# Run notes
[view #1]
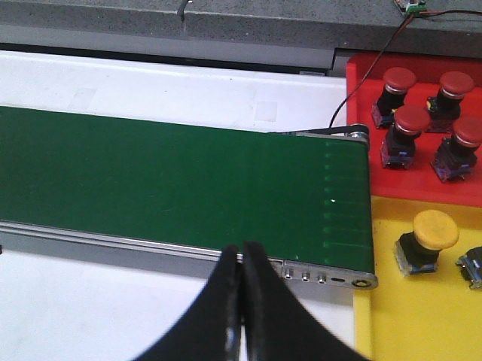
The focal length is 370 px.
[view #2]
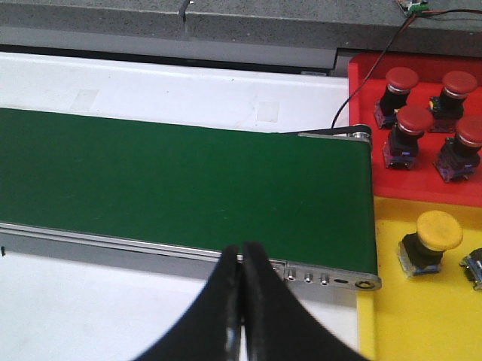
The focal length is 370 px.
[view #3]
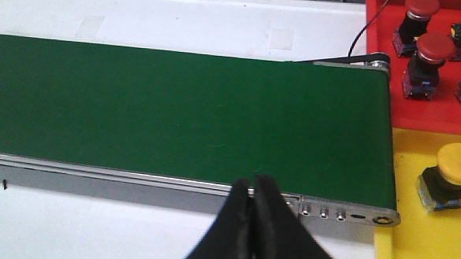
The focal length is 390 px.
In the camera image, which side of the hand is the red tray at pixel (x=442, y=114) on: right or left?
right

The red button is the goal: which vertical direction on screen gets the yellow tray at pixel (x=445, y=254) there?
up

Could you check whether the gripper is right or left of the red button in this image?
left

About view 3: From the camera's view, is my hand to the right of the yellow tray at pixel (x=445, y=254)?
no

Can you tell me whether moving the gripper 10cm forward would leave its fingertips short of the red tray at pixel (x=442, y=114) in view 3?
yes

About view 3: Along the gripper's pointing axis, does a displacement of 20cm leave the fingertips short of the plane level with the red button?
yes

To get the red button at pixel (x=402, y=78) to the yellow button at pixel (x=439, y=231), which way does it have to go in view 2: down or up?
down

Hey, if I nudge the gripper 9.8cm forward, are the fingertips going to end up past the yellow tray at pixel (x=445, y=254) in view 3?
no

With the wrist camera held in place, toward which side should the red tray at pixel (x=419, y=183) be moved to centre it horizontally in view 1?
left

